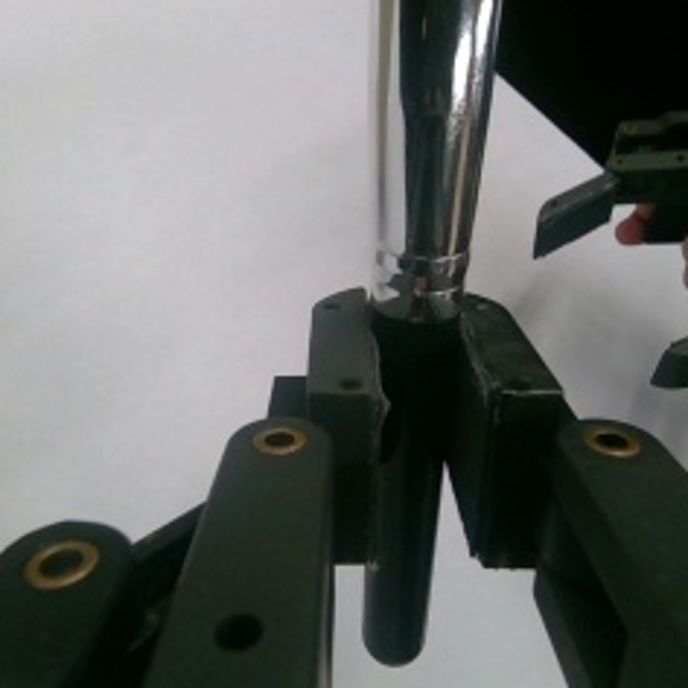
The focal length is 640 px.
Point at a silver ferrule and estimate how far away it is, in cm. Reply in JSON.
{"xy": [438, 24], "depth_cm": 7.4}
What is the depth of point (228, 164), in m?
0.279
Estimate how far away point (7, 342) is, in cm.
18.6
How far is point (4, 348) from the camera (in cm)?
18.5
